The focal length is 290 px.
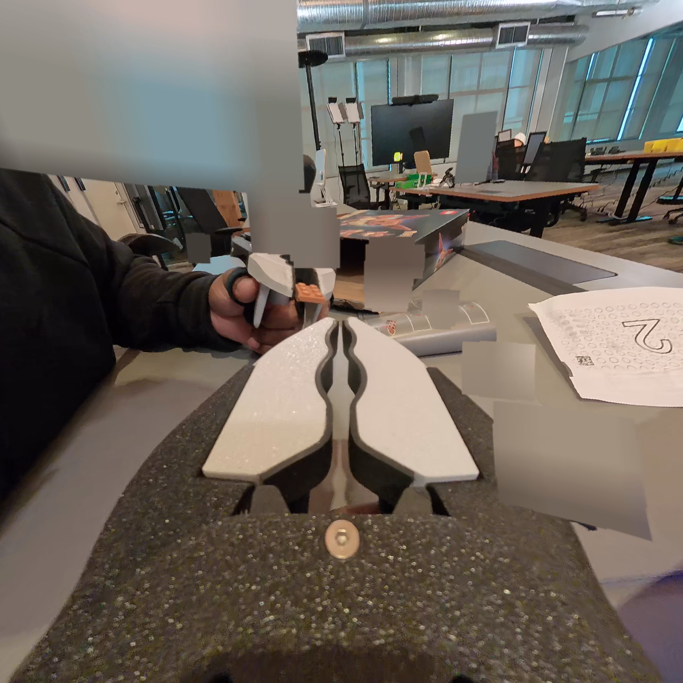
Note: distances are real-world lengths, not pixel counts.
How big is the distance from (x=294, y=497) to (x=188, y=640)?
35 millimetres

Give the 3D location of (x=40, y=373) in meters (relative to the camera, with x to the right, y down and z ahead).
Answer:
(-0.263, 0.028, 0.251)

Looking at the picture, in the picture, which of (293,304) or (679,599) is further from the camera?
(293,304)

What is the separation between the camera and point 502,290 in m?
0.413

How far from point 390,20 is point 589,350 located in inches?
224.01

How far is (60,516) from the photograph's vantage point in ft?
0.620

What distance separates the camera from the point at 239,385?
87 mm

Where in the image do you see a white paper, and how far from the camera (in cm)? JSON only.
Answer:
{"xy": [609, 343], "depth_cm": 26.3}

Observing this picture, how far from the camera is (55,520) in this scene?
0.614 feet

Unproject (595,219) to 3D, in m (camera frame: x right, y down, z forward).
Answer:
(3.430, -1.644, 3.867)

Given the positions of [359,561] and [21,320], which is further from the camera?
[21,320]

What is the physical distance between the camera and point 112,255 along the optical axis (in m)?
0.357

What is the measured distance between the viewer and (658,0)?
4.254m

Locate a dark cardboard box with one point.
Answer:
[406, 229]

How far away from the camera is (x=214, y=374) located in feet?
1.014

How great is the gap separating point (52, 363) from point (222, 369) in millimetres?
144

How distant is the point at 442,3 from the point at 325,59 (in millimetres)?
2644

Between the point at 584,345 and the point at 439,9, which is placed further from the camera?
the point at 439,9

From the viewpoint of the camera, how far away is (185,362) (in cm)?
33.6

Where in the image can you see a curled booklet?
(425, 329)
